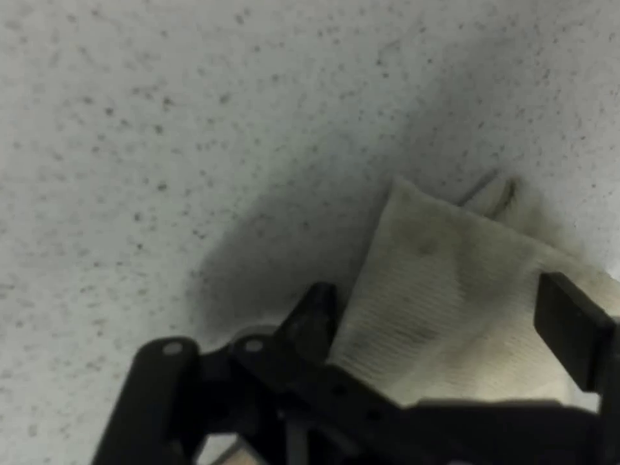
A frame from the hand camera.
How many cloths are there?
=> one
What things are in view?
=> black gripper parts, a cream cloth, a speckled surface
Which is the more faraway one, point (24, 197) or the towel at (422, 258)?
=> towel at (422, 258)
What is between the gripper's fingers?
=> a pale ribbed cloth
